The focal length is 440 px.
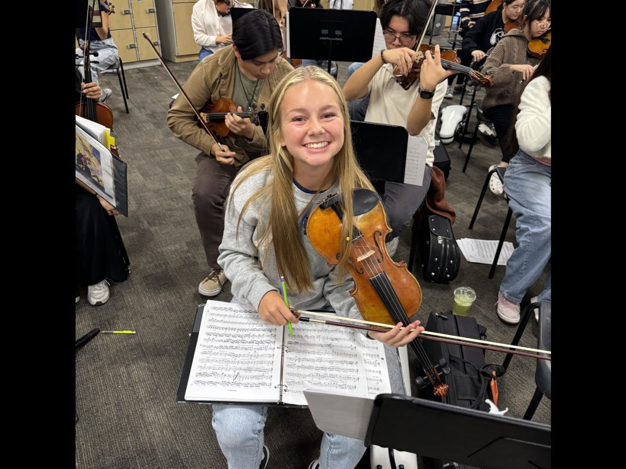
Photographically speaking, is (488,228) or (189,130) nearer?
(189,130)

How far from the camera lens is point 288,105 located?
1.30 meters

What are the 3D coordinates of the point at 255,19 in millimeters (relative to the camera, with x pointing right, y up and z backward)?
(-265, 990, -2029)

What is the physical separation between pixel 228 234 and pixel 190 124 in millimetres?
1041

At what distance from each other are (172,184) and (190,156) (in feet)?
1.60

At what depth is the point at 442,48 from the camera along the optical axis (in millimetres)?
2444

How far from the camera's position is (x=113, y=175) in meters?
1.87

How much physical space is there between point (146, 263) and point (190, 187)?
34.7 inches

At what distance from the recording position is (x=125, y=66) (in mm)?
5582

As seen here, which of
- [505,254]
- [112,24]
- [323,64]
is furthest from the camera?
[112,24]

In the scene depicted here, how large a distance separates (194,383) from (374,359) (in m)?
0.52

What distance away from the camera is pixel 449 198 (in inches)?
129

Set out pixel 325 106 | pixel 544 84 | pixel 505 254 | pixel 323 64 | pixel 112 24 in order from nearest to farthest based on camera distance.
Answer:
pixel 325 106, pixel 544 84, pixel 505 254, pixel 323 64, pixel 112 24

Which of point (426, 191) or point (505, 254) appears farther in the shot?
point (505, 254)

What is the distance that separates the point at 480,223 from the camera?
9.84ft

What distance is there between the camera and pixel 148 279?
240cm

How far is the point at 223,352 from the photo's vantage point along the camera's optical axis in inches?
50.7

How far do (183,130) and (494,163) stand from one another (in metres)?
2.69

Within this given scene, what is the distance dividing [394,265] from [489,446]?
0.64 m

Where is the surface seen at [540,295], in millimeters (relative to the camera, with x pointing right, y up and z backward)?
(1088, -291, -2106)

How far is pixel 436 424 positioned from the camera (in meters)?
0.79

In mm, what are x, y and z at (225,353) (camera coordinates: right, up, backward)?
(-254, -347, -1285)

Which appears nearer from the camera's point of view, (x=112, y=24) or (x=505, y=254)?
(x=505, y=254)
